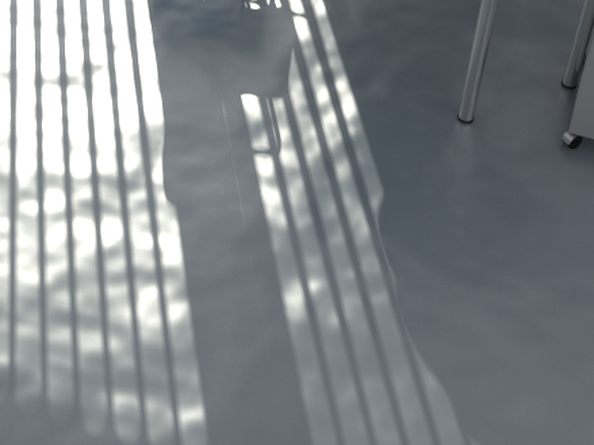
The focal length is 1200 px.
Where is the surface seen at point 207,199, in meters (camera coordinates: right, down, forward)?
(-0.30, -0.08, 4.04)

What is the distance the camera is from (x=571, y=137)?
4.29 m

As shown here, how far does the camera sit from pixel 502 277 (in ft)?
12.7

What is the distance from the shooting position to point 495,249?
396 centimetres

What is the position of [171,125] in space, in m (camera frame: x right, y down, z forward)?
(-0.45, -0.35, 4.28)

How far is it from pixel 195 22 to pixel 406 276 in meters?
1.49

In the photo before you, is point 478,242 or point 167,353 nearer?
point 167,353

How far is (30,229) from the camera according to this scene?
12.8ft

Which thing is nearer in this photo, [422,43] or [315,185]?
[315,185]

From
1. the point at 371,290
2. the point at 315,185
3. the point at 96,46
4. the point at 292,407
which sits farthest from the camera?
the point at 96,46

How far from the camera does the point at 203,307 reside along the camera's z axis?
3.72 meters

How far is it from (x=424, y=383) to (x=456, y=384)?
96 mm

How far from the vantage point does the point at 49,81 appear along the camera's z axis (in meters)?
4.40

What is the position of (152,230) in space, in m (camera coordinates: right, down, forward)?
(-0.47, 0.02, 3.93)

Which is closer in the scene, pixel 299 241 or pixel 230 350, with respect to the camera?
pixel 230 350

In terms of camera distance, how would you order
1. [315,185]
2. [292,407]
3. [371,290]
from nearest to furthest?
[292,407], [371,290], [315,185]

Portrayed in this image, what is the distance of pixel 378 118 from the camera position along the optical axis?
172 inches

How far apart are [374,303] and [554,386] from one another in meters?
0.60

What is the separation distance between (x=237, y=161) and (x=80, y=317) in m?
0.83

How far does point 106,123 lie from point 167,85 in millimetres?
297

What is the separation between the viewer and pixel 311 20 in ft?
15.6

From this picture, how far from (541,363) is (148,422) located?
118 cm

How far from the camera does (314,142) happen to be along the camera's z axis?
4.27 m
